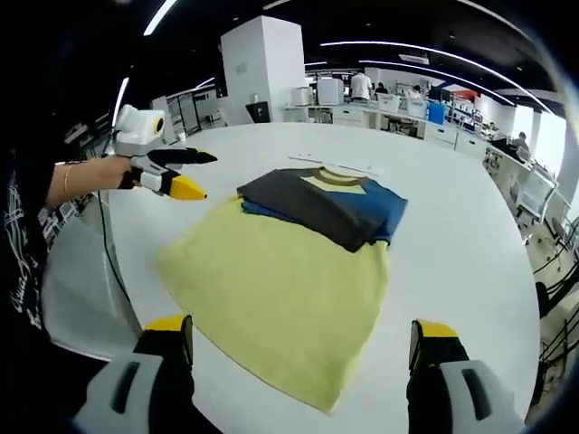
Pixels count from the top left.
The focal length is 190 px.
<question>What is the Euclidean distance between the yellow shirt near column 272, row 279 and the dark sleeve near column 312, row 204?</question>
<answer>Around 172 mm</answer>
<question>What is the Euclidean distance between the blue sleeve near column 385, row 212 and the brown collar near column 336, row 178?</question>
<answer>Around 166 mm</answer>
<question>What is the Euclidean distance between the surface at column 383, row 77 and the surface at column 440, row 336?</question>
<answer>Around 7015 mm</answer>
